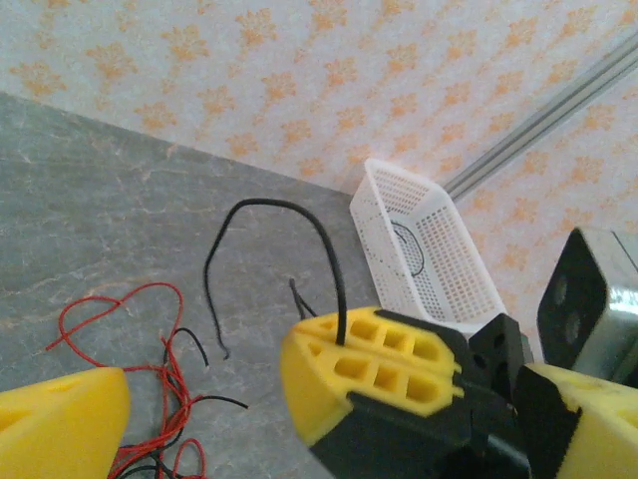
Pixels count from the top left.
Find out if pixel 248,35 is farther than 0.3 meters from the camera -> Yes
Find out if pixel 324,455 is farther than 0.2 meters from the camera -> No
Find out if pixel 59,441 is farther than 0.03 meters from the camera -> Yes
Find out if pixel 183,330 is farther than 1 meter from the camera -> No
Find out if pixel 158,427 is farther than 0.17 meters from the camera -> Yes
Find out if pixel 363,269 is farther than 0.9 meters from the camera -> No
